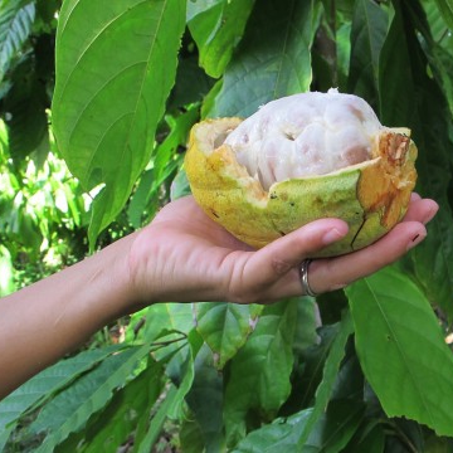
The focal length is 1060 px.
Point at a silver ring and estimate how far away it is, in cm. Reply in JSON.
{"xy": [306, 278], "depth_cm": 56.5}
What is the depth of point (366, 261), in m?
0.548
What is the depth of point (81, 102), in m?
0.537
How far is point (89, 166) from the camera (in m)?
0.550
